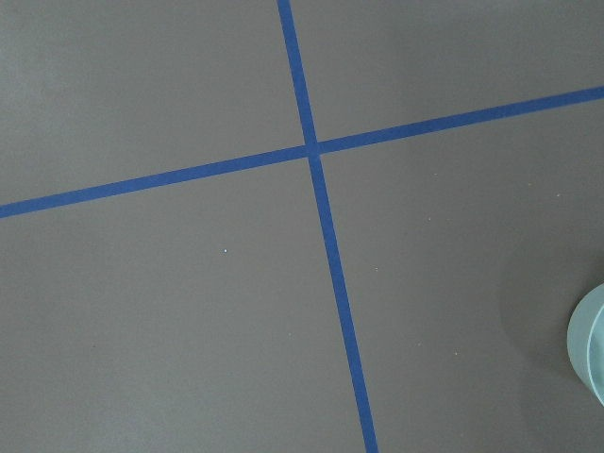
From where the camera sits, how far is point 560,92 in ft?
1.188

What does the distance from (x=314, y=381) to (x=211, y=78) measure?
10.45 inches

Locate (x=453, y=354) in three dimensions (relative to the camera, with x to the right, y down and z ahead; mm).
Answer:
(127, 106, 369)

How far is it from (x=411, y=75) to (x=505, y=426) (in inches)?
12.01

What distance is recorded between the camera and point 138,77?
1.174 feet

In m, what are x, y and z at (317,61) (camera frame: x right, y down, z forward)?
(0.013, -0.137, 0.359)

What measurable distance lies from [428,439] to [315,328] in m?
0.135

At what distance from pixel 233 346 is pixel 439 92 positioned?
272mm

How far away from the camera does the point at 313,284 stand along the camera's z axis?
365mm

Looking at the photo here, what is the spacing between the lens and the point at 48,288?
1.191 ft

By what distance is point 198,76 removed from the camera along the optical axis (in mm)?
358

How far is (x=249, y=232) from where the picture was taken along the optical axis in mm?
363

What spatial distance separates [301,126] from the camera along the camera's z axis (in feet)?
1.184

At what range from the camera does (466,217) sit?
14.37 inches

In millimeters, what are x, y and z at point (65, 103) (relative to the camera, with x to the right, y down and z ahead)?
(-194, -102, 358)

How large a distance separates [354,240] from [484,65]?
18.0cm

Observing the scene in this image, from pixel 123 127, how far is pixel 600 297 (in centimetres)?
40.2

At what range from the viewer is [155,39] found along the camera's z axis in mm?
357
